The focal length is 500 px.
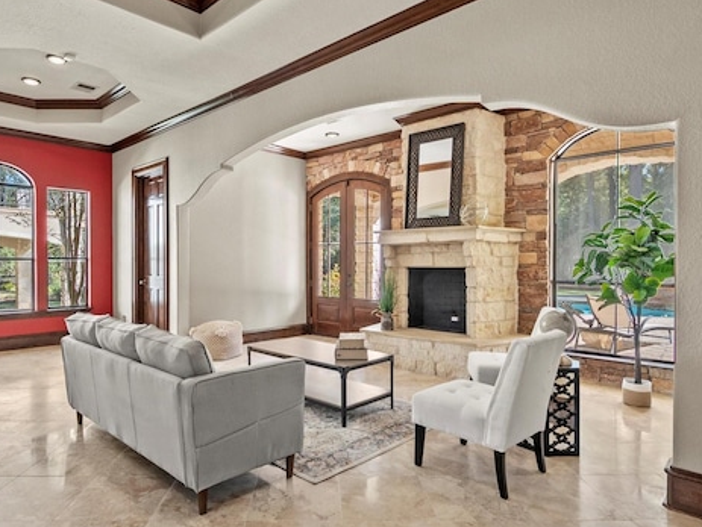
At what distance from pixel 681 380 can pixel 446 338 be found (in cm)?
289

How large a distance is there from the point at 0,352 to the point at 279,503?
5.45m

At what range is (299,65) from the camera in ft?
13.6

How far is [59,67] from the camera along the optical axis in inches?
190

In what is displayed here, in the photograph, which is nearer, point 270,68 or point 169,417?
point 169,417

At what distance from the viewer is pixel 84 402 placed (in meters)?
3.38

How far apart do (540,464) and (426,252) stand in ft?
10.1

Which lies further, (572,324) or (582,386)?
(582,386)

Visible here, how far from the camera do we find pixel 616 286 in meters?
5.06

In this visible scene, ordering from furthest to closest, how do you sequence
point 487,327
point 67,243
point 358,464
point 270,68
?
point 67,243, point 487,327, point 270,68, point 358,464

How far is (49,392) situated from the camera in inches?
175

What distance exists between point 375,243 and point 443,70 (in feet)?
13.0

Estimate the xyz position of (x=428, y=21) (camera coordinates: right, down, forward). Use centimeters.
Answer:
(51, -161, 333)

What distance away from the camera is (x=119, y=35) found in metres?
3.66

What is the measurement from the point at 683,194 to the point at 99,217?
23.0 ft

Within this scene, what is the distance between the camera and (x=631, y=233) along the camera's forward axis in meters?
4.17

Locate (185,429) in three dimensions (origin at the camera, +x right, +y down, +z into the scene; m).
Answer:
(-0.80, 0.79, 2.39)

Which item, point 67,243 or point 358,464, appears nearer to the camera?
point 358,464

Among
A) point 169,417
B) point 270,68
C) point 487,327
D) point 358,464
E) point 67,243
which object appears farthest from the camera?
point 67,243

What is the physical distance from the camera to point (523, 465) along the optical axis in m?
3.15

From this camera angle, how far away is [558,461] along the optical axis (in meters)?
3.24

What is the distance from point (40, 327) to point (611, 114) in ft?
22.8

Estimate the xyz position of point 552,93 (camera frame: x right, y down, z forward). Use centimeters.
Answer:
(111, -95, 284)
